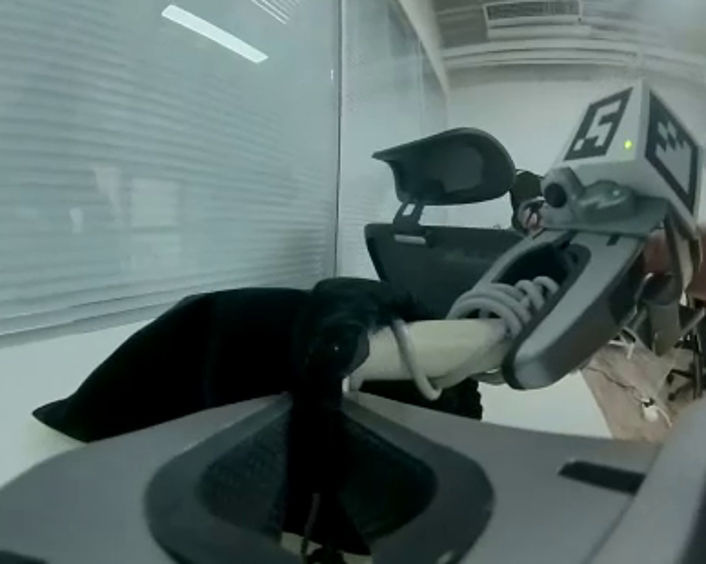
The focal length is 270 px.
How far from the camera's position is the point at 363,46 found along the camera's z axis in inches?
34.77

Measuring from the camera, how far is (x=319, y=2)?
61.7 centimetres

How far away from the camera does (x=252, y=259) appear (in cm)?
59.5

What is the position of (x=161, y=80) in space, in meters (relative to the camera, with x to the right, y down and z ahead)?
(-0.319, -0.342, 0.319)

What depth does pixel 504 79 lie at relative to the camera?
2.329 metres

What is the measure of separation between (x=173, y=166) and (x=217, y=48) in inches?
10.96

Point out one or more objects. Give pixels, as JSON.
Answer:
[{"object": "black fabric", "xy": [193, 346]}]

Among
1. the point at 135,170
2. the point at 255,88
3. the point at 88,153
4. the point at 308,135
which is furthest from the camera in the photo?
the point at 308,135

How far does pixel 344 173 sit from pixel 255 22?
0.520m

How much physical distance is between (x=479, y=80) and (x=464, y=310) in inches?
134.16

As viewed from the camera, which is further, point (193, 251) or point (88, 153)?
point (193, 251)

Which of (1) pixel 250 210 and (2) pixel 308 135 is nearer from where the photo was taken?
(1) pixel 250 210

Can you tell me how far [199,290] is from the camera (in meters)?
0.484

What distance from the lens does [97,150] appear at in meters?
0.266

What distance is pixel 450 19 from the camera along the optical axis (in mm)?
2113

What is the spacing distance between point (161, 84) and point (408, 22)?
190.0 centimetres

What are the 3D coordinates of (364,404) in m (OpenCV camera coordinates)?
(0.005, 0.047, 0.103)

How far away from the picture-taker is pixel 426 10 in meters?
1.741
